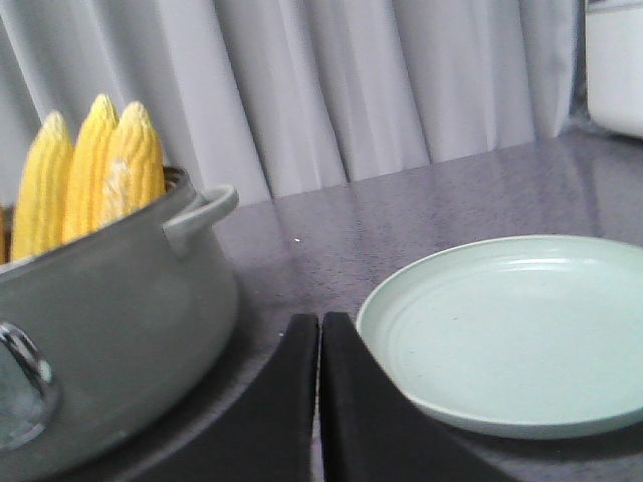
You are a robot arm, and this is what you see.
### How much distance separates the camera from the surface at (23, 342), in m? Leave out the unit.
0.265

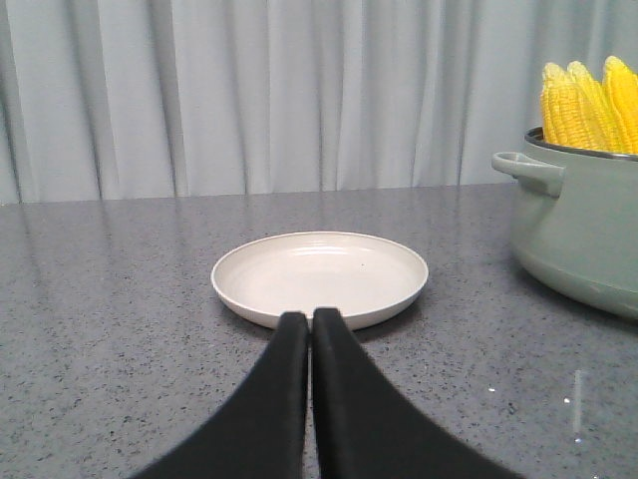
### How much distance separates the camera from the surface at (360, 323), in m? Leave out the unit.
0.379

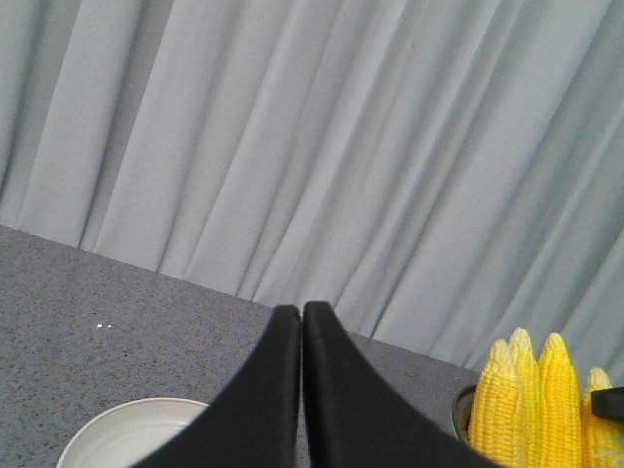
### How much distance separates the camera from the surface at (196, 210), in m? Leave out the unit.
0.752

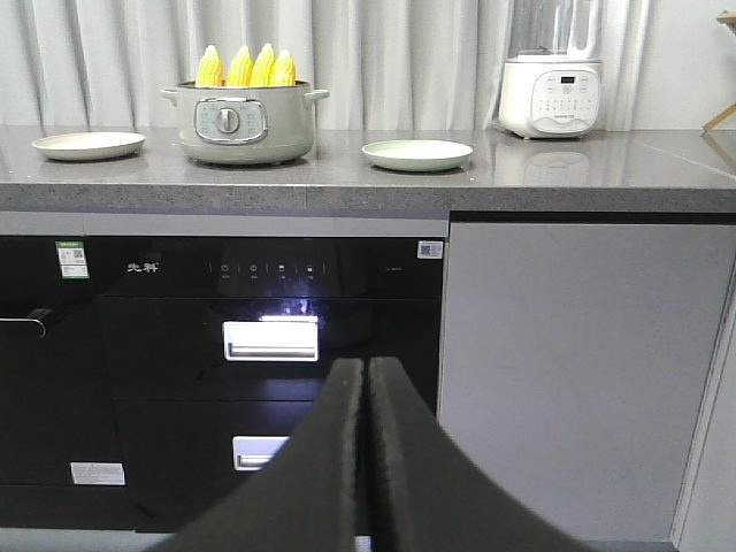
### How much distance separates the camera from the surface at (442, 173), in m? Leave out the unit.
0.968

